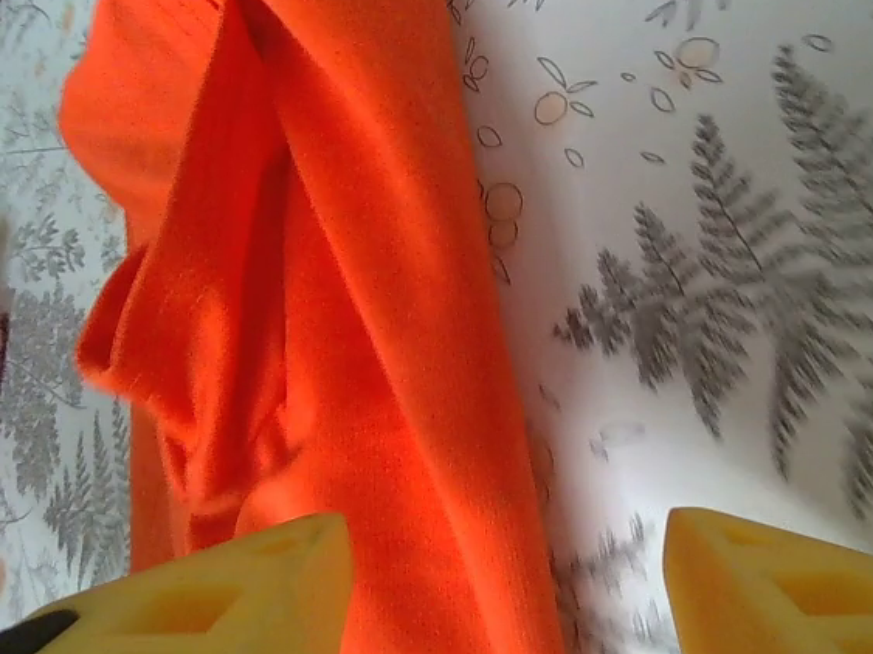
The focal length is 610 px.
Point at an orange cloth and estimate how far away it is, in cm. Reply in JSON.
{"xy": [298, 320], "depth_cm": 15.2}
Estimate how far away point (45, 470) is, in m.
0.287
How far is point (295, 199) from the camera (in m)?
0.162
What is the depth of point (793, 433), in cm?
10.4
